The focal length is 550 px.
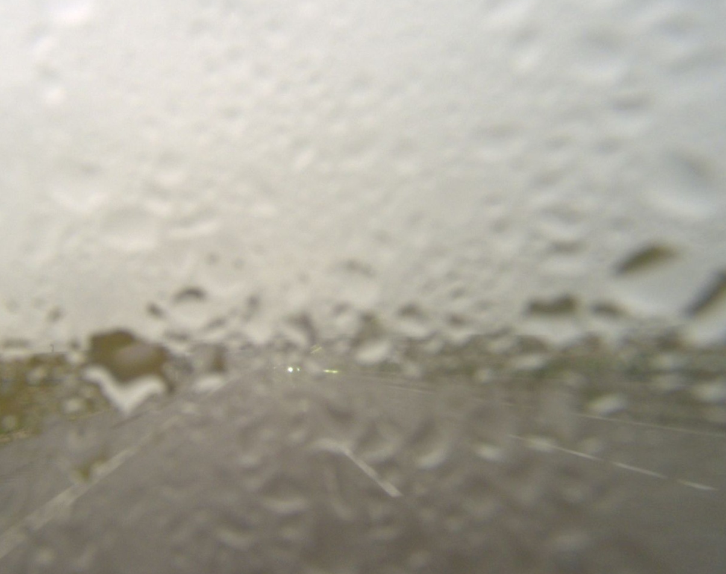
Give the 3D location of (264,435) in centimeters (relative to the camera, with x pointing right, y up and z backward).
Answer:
(-229, -332, -1202)

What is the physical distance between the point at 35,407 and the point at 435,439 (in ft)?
60.3

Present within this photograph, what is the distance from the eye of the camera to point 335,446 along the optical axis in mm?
10611

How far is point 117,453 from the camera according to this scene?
945 cm

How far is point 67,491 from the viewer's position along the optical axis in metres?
6.41

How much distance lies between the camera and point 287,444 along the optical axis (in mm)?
10791

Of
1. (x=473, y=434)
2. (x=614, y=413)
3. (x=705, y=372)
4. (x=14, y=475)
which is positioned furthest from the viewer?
(x=614, y=413)

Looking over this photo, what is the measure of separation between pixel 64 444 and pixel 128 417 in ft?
20.2

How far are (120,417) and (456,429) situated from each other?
10.4 metres

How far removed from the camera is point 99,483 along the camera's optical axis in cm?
689

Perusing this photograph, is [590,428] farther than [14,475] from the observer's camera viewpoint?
Yes

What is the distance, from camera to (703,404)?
14084 millimetres

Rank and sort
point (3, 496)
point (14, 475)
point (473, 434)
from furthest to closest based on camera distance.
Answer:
point (473, 434) → point (14, 475) → point (3, 496)

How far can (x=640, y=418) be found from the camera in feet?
51.5

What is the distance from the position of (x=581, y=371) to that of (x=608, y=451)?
9.27m

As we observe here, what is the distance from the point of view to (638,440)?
39.0 ft

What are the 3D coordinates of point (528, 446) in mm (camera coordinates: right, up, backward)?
(2890, -2993, -10869)

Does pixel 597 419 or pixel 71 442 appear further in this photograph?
pixel 597 419

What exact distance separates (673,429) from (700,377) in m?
1.32

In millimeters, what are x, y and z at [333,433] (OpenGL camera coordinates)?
(-766, -3339, -12415)

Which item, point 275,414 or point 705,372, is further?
point 275,414

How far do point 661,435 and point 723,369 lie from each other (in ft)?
10.3

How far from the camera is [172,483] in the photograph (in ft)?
22.5
